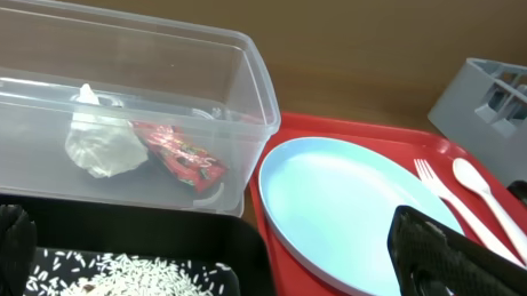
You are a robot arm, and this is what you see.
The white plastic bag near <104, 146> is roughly 59mm across.
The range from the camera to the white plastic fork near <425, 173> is 419mm.
